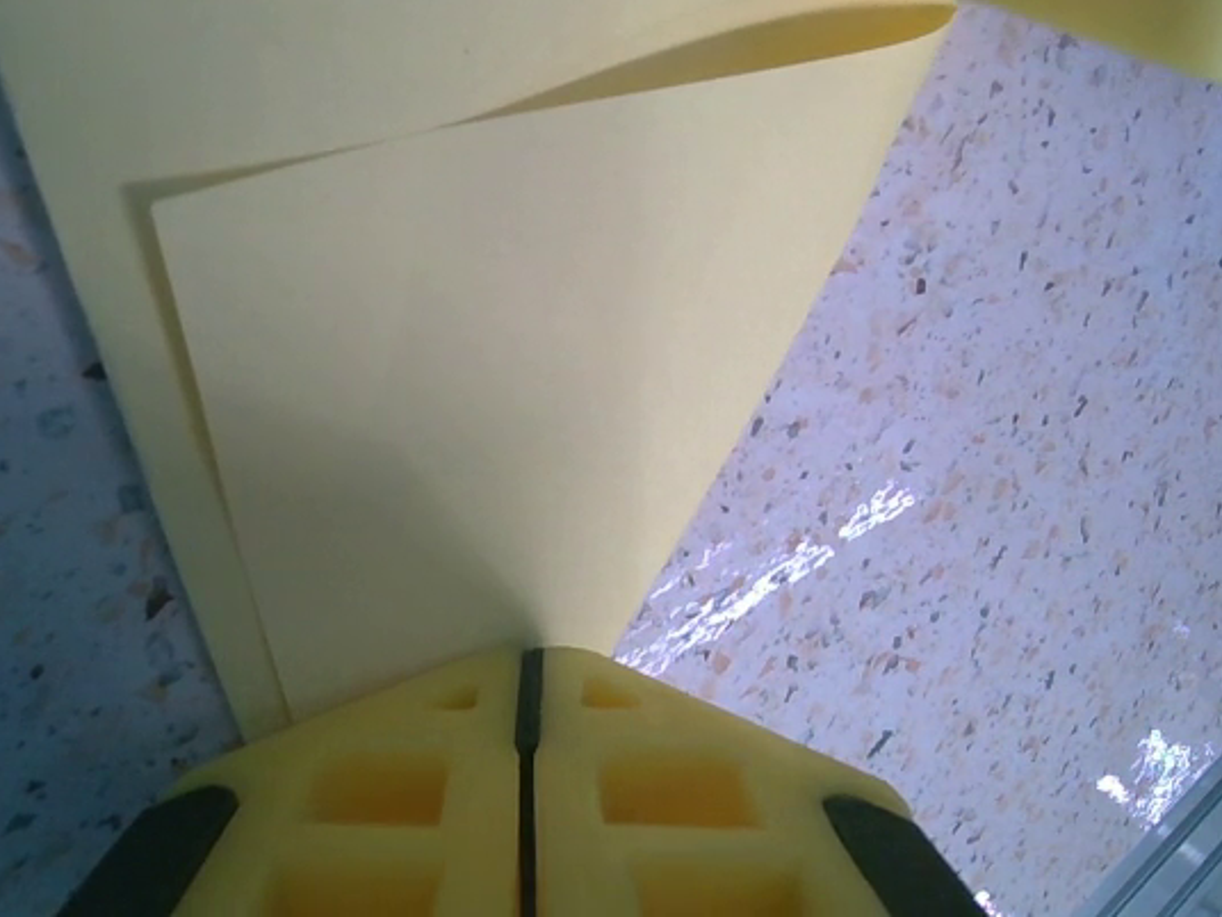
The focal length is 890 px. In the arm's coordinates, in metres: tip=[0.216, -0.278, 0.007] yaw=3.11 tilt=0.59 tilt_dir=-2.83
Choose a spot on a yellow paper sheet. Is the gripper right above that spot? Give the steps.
Yellow paper sheet: at (220, 3)
Spot straight below the gripper: (522, 690)
Error right in the image ≈ -0.025 m
Error up in the image ≈ 0.066 m
Image right, in the arm's axes = (cos(yaw), sin(yaw)) = (cos(3.11), sin(3.11)) = (-1.000, 0.032)
Image up, in the arm's axes = (-sin(yaw), cos(yaw)) = (-0.032, -1.000)
Move = error right × image right + error up × image up = -0.025 × (-1.000, 0.032) + 0.066 × (-0.032, -1.000) = (0.023, -0.067) m
Target = tip + move = (0.216, -0.278) + (0.023, -0.067) = (0.239, -0.345) m
Length of the move = √(0.023² + (-0.067)²) = 0.071 m
Lined up (within 0.02 m)? 0.071 ≥ 0.02, so no
